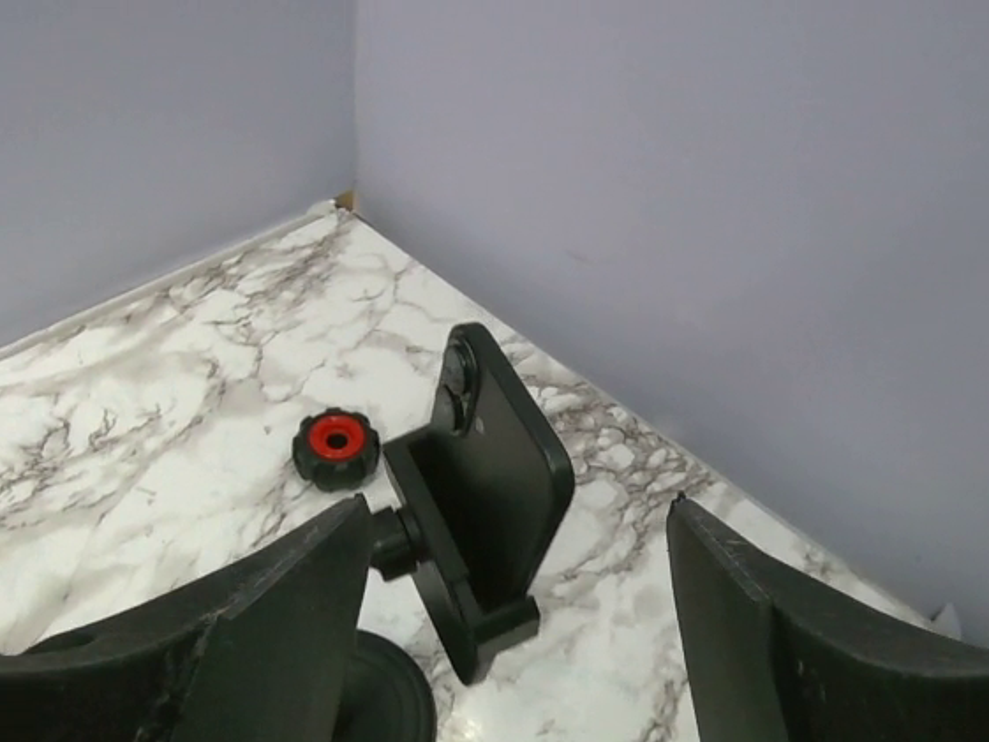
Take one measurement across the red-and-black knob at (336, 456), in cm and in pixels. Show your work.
Real size ≈ 5.7 cm
Opposite edges: (336, 409), (336, 490)
Size in the image = 490 − 409 = 81 px
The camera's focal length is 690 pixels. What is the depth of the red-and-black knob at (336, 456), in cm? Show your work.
Distance = focal length × real size ÷ size in the image = 690 × 5.7 ÷ 81 = 48.6 cm
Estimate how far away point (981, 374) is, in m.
0.44
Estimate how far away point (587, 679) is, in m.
0.43
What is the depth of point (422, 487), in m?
0.25
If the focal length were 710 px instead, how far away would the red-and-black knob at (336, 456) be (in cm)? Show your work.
Distance = focal length × real size ÷ size in the image = 710 × 5.7 ÷ 81 = 50.0 cm
